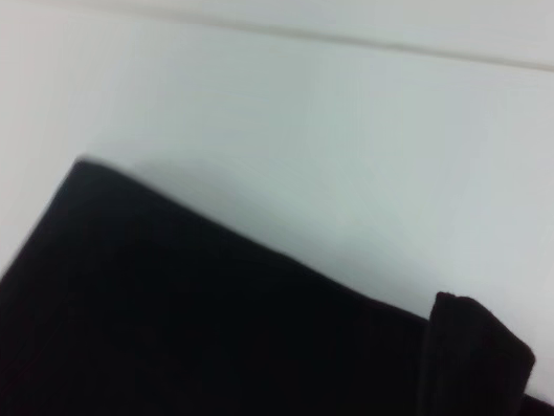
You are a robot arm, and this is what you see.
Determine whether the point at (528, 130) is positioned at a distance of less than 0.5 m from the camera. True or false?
true
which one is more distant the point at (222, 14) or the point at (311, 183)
the point at (222, 14)
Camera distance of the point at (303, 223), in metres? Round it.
0.31 m
